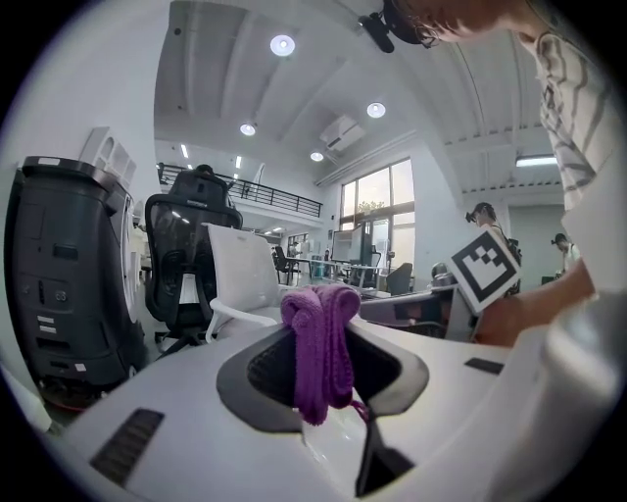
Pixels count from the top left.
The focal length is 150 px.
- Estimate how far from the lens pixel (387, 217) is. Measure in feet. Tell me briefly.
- It's about 15 feet away.
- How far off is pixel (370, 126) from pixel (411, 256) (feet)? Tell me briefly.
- They're about 15 feet apart.
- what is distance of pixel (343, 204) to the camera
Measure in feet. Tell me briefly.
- I'd say 21 feet.
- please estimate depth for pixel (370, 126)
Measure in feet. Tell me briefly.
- Depth: 13 feet.
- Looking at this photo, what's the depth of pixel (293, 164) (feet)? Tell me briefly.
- Roughly 20 feet from the viewpoint.
